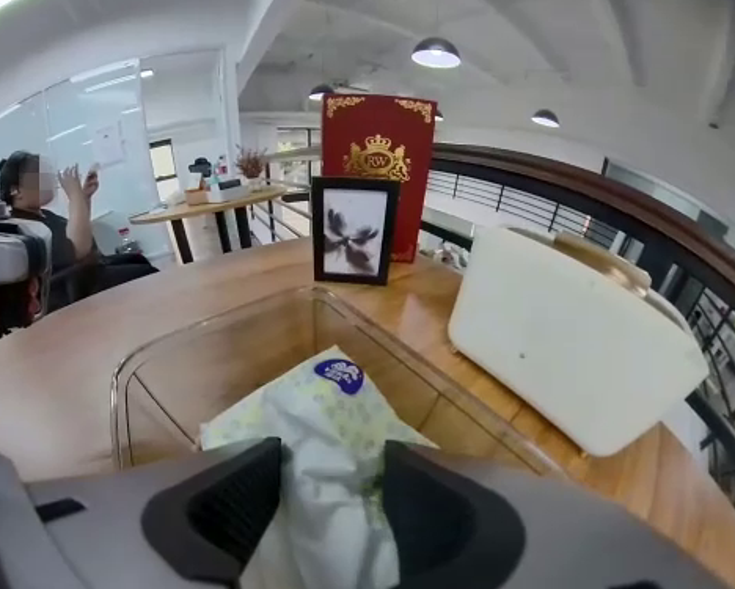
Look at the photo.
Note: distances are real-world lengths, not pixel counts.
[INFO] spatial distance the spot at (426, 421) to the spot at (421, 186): 0.383 meters
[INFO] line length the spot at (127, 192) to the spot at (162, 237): 0.777 meters
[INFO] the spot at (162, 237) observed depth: 2.535 meters
